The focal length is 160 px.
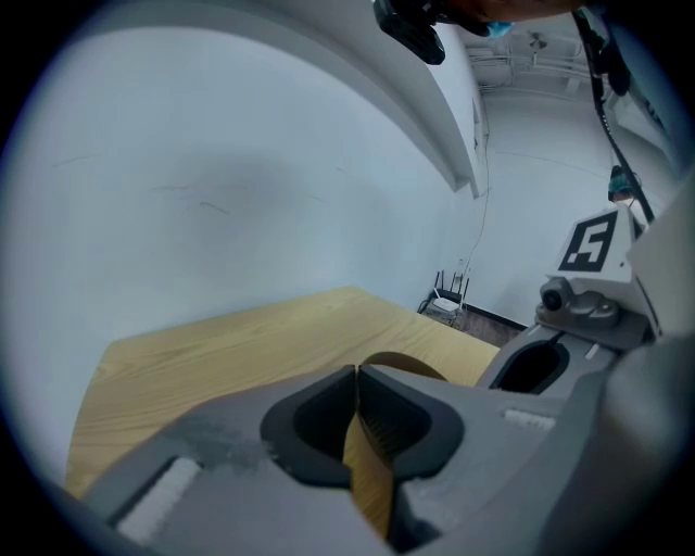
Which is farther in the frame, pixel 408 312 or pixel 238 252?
pixel 408 312

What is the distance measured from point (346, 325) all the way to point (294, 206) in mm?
260

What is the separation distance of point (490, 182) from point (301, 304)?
211.4 centimetres

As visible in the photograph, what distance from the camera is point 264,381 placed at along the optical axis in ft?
0.546

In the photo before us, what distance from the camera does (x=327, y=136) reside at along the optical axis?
295 millimetres

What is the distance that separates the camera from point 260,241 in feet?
0.944

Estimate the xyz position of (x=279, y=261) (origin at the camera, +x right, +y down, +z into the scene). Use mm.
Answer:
(-151, -43, 330)

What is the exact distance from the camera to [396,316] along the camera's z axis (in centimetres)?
33.7

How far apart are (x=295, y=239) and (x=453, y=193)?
117.2 centimetres

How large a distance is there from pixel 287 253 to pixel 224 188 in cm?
17.4

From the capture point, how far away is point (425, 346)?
25.1cm

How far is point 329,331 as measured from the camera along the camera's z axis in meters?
0.271

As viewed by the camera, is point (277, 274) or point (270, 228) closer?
point (270, 228)

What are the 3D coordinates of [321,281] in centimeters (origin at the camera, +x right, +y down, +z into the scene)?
(-7.7, 0.2, 42.7)

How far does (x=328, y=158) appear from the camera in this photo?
320 mm

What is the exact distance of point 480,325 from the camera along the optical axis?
1.562m

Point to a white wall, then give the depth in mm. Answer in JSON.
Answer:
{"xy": [217, 196], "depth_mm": 208}

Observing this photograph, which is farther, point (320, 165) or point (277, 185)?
point (320, 165)
